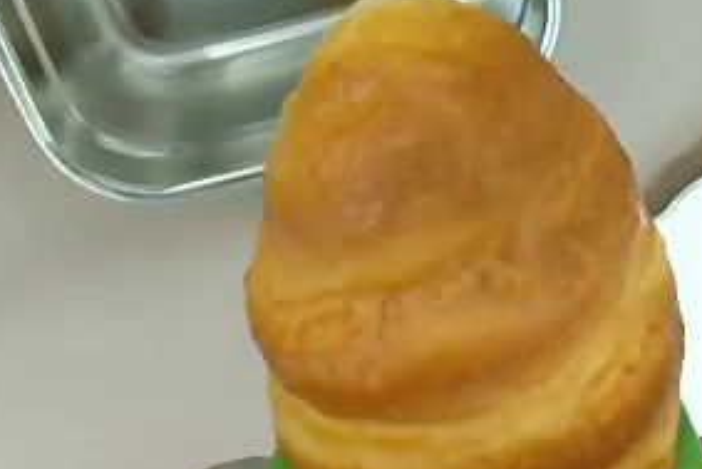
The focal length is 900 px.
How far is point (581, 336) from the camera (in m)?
0.09
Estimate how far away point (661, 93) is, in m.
0.29
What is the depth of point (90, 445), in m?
0.34
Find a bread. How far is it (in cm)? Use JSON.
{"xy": [462, 313], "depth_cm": 8.9}
